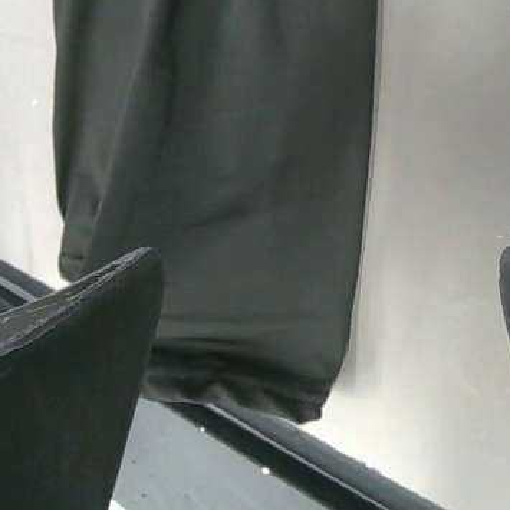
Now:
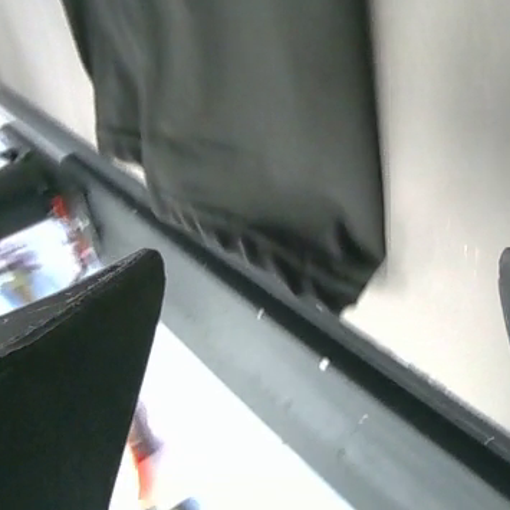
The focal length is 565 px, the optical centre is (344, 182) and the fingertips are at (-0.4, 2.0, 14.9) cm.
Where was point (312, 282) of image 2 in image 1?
[265, 392]
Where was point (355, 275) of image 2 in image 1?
[316, 378]
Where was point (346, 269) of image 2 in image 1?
[308, 374]
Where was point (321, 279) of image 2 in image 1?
[275, 388]
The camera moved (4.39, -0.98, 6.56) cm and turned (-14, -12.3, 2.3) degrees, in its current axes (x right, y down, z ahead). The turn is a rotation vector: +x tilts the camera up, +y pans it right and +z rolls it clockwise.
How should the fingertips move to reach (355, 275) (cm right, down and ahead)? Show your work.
Same point in image 1: (316, 378)
Lens distortion: small
Corrected for the turn = (316, 378) rotated by (14, 12.3, -2.3) degrees = (442, 232)
Shift in x = 442 − 355 = 87 px
Pixels from centre = 442 − 344 = 98 px
Depth = (focal length × move right − pixels from centre × move ahead) / shift = (565 × 4.39 − 98 × 6.56) / 87 = (2480.35 − 642.88) / 87 = 1837.47 / 87 = 21.1 cm
Right of the camera = (x − centre x) × depth / focal length = (355 − 344) × 21.1 / 565 = 0.4 cm
Down from the camera = (y − centre y) × depth / focal length = (275 − 182) × 21.1 / 565 = 3.5 cm
Offset = (right, down, depth) − fingertips = (0.4, 3.5, 21.1) − (-0.4, 2.0, 14.9) = (0.8, 1.5, 6.2) cm
Would closing now pinch that exact spot? no
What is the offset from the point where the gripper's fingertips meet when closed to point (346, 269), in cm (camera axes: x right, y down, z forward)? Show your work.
Same point in image 1: (308, 374)
Lens distortion: small
Corrected for the turn = (308, 374) rotated by (14, 12.3, -2.3) degrees = (434, 229)
Shift in x = 434 − 346 = 88 px
Pixels from centre = 434 − 344 = 90 px
Depth = (focal length × move right − pixels from centre × move ahead) / shift = (565 × 4.39 − 90 × 6.56) / 88 = (2480.35 − 590.4) / 88 = 1889.95 / 88 = 21.5 cm
Right of the camera = (x − centre x) × depth / focal length = (346 − 344) × 21.5 / 565 = 0.1 cm
Down from the camera = (y − centre y) × depth / focal length = (269 − 182) × 21.5 / 565 = 3.3 cm
Offset = (right, down, depth) − fingertips = (0.1, 3.3, 21.5) − (-0.4, 2.0, 14.9) = (0.5, 1.3, 6.6) cm
Would closing now pinch that exact spot? no
